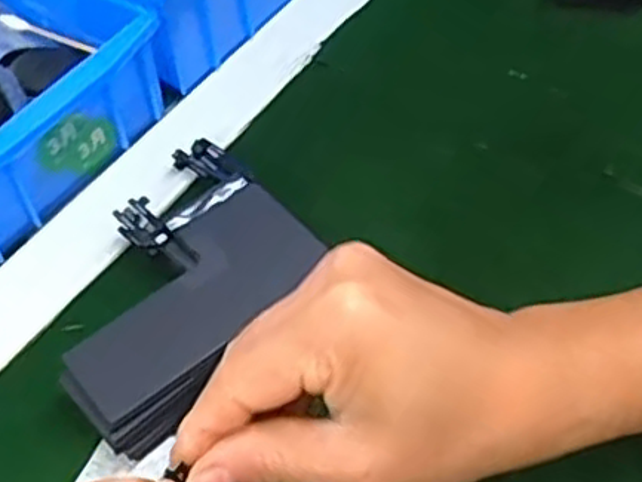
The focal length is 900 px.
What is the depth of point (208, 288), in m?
0.350
